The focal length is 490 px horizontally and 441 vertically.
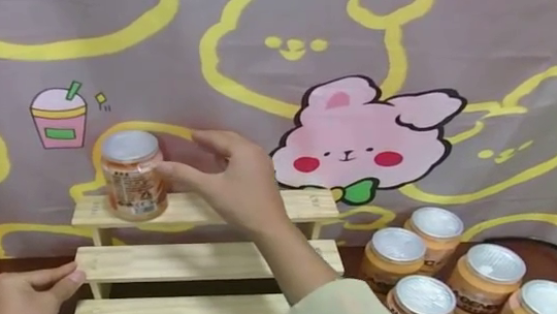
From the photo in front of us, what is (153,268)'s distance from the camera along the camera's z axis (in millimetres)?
521

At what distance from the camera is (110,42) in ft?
1.464

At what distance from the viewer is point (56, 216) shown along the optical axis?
1.895 feet

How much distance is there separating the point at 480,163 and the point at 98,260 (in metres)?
0.444

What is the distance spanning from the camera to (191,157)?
52.9cm

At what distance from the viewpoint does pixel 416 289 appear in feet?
1.660

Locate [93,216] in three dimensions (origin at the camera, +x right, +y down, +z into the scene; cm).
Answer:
(-20.8, 7.2, 52.4)

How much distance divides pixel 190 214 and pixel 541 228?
1.561 feet

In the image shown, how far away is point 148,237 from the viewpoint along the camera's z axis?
1.996 ft

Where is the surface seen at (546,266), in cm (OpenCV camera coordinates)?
(34.8, 16.1, 67.2)

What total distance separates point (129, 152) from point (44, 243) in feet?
0.751

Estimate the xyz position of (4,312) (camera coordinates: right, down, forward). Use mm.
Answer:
(-250, 155, 398)

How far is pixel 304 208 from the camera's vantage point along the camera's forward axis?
56.1 centimetres

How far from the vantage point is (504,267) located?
0.538m

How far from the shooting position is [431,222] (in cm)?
60.0
